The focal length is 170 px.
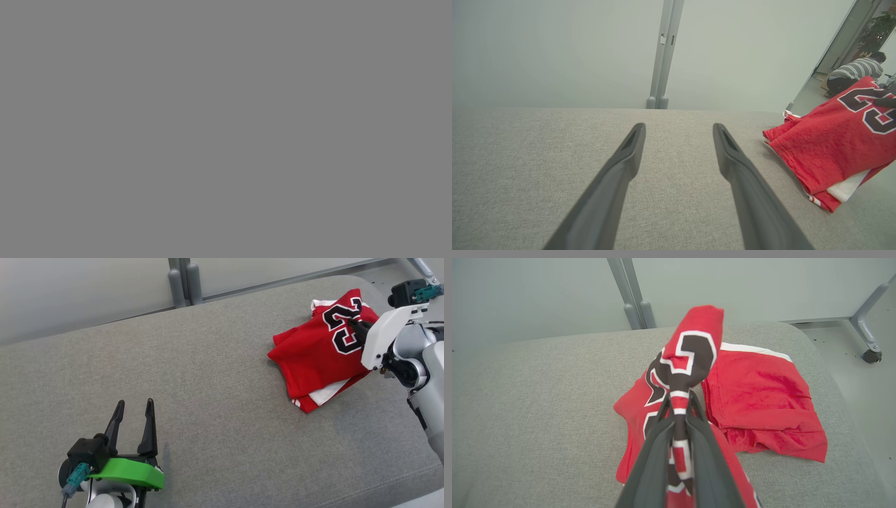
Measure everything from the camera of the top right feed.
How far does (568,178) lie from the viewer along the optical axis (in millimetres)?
214

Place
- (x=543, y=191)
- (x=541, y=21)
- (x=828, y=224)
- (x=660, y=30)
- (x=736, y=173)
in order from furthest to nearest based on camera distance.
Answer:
(x=660, y=30)
(x=541, y=21)
(x=828, y=224)
(x=543, y=191)
(x=736, y=173)

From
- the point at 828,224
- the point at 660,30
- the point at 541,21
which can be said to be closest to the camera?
the point at 828,224

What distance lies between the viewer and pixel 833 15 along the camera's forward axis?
2.561 feet

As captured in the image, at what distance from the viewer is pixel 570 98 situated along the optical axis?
621mm

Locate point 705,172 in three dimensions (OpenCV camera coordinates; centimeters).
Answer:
(5.1, 8.6, 27.3)

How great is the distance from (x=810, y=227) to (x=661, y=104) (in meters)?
0.630

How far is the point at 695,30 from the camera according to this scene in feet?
2.050

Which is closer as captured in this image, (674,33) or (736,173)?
(736,173)

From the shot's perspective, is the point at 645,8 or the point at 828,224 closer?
the point at 828,224

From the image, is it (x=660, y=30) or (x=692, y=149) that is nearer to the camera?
(x=692, y=149)

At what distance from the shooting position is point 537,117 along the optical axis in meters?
0.295

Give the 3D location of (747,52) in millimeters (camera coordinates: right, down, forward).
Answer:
(333, -304, 758)

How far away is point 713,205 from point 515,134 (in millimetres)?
317

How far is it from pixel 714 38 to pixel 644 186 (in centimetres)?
63.7

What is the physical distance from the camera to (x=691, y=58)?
0.689 m

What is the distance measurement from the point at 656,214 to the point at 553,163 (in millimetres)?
156

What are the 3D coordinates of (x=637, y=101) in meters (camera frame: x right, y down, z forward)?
(-0.158, -0.078, 0.727)

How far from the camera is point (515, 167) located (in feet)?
0.682

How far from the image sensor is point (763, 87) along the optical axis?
92.3 centimetres

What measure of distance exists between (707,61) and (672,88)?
194 millimetres

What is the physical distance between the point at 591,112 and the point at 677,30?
1.453 ft

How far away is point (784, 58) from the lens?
2.787 ft
